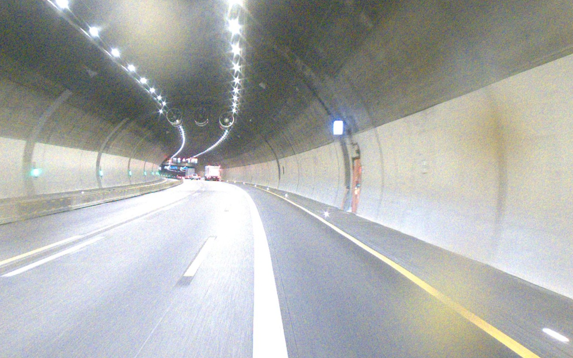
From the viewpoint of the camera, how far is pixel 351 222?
859 inches

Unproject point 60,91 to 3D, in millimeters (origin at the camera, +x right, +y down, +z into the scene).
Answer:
(-12506, -4608, 35841)

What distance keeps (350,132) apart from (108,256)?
15.3m

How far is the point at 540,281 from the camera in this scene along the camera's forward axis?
9312 millimetres

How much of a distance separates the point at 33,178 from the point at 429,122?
2896cm

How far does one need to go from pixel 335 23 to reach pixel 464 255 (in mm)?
7740

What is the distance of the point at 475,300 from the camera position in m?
8.05

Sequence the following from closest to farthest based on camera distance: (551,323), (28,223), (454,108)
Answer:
(551,323)
(454,108)
(28,223)

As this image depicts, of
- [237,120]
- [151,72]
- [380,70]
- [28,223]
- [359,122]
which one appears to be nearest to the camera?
[380,70]

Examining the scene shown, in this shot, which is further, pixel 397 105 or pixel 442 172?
pixel 397 105

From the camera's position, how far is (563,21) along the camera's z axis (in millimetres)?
8136

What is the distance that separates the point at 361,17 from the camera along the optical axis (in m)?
15.6

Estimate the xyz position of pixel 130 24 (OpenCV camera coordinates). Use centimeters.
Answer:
(-709, -669, 2938)

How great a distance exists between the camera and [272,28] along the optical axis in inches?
941

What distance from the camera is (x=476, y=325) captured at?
697 cm

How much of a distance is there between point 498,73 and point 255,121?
165 feet

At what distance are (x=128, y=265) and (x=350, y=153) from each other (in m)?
17.5

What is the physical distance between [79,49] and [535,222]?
85.2 ft

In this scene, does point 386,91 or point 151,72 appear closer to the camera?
point 386,91

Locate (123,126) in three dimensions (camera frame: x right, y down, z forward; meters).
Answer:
(-14.57, -4.50, 57.97)

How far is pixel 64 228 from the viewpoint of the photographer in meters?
18.4

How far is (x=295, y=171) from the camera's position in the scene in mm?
54153

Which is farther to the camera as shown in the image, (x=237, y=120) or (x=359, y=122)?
(x=237, y=120)
